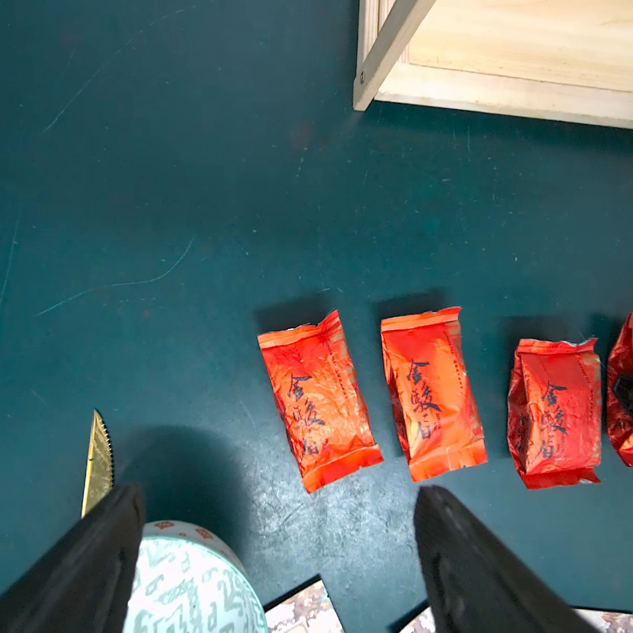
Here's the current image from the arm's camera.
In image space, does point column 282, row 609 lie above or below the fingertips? below
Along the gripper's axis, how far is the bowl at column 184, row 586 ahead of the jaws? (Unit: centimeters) 6.4cm
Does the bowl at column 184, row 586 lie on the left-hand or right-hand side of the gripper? left
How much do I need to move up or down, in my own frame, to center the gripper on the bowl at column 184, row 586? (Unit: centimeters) down 16.4cm
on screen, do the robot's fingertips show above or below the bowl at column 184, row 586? above
